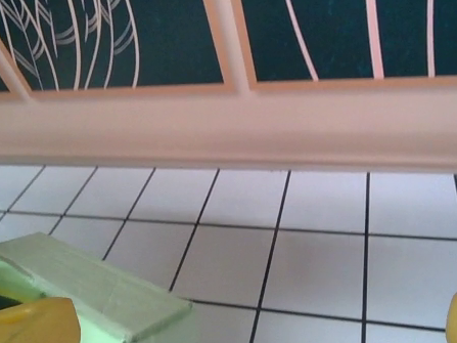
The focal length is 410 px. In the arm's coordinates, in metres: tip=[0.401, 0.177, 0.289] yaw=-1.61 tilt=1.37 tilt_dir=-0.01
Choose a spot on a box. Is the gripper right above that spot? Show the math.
Box: at (79, 292)
Going straight down, the gripper lands: below the picture
Error right in the picture: about -0.104 m
Error up in the picture: about 0.068 m
Picture right, in the arm's axes = (cos(yaw), sin(yaw)) = (cos(-1.61), sin(-1.61)) = (-0.039, -0.999)
Picture up, in the arm's axes = (-sin(yaw), cos(yaw)) = (0.999, -0.039)
Move = error right * picture right + error up * picture up = -0.104 * (-0.039, -0.999) + 0.068 * (0.999, -0.039) = (0.072, 0.101) m
Target = tip + move = (0.401, 0.177) + (0.072, 0.101) = (0.473, 0.278) m
Distance to move = sqrt(0.072^2 + 0.101^2) = 0.124 m
Lined up (within 0.02 m)? 0.124 >= 0.02, so no
